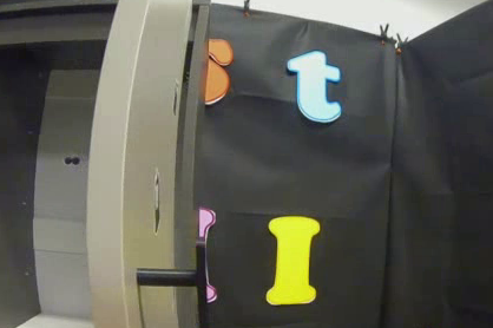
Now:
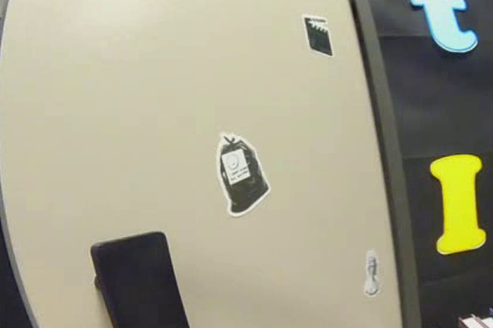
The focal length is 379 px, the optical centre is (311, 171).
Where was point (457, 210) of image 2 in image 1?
[289, 266]
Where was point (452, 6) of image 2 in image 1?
[325, 76]
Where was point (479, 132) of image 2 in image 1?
[327, 198]
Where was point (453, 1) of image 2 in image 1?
[328, 71]
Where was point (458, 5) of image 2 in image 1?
[331, 76]
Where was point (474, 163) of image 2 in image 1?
[313, 226]
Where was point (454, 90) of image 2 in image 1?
[310, 156]
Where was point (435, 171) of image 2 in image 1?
[273, 228]
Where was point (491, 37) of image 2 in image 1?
[357, 110]
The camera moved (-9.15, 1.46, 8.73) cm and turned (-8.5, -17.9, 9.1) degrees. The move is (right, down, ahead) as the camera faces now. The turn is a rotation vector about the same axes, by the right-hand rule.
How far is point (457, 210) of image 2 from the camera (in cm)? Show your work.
Same point in image 1: (289, 266)
Lens distortion: too large to triangulate
Estimated depth: about 100.8 cm
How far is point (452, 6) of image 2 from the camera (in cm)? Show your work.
Same point in image 1: (325, 76)
Lens distortion: too large to triangulate
Estimated depth: about 106.4 cm
